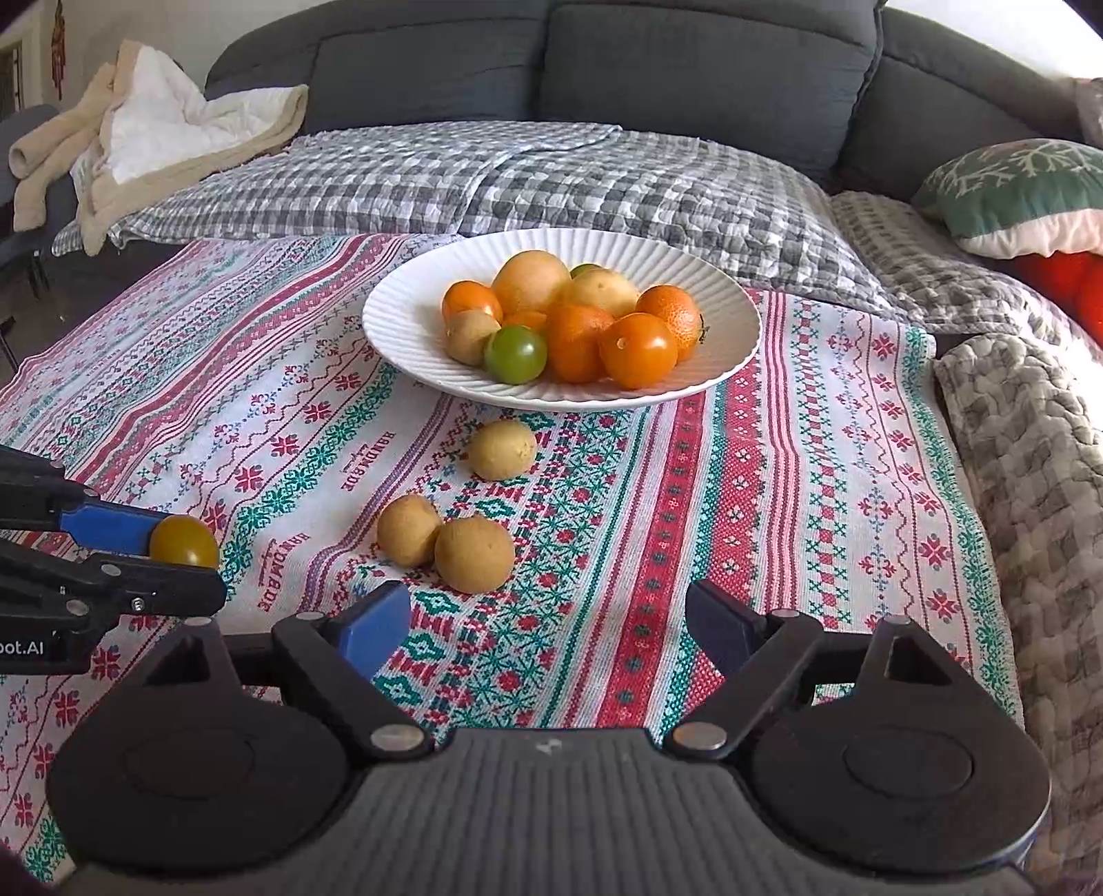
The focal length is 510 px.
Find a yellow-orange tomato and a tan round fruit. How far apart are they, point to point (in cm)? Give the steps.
Yellow-orange tomato: at (638, 349), depth ≈ 19.9 cm
Tan round fruit: at (476, 552), depth ≈ 16.6 cm
Difference in the image plane ≈ 9.5 cm
Depth difference = 19.9 - 16.6 = 3.3 cm
Distance = √(difference in the image plane² + depth difference²) = √(9.5² + 3.3²) = 10.1 cm
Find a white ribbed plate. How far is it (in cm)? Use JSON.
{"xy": [404, 324], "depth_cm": 25.5}
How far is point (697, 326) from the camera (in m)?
0.226
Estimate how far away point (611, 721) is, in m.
0.139
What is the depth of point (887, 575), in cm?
17.4
